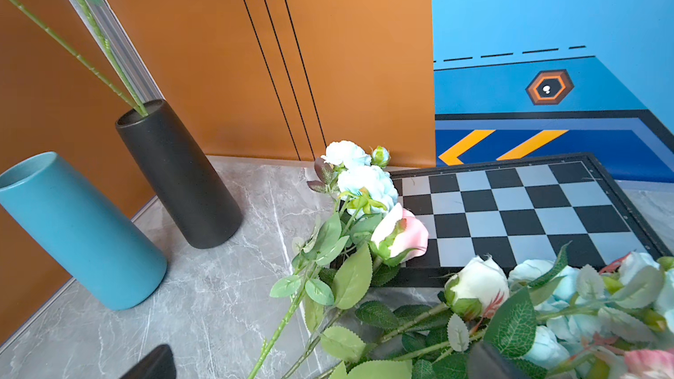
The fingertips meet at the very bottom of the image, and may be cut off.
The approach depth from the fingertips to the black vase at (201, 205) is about 32 cm.
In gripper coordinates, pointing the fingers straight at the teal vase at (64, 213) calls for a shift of 30 cm left and 9 cm down.
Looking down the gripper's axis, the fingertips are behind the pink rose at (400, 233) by 20 cm.
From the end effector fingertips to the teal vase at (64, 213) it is 39 cm.
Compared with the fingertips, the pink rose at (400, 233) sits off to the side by 8 cm right.
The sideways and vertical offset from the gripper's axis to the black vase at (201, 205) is 18 cm left and 13 cm down.
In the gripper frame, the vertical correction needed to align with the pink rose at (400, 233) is 9 cm down.
